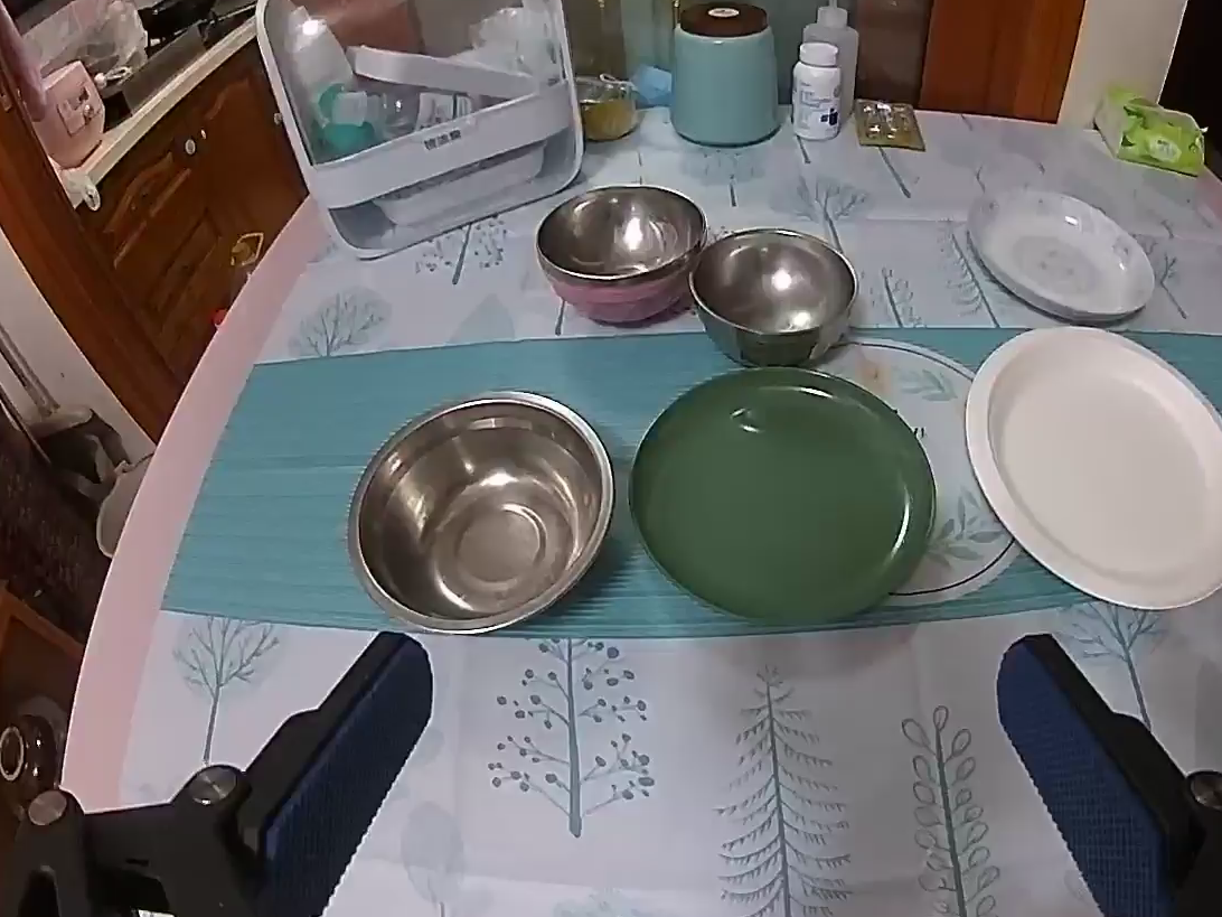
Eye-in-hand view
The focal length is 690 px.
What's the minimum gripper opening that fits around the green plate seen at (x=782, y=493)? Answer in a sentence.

Width-wise, the green plate seen at (x=782, y=493) comes in at 6.9 in.

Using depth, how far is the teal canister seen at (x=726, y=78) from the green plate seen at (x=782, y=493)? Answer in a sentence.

distance from the teal canister seen at (x=726, y=78) to the green plate seen at (x=782, y=493) is roughly 16.7 in

